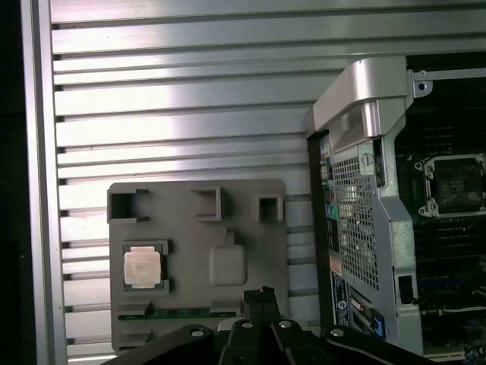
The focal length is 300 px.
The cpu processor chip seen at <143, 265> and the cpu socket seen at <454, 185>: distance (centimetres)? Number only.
38.7
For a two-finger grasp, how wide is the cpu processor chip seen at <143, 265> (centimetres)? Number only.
4.4
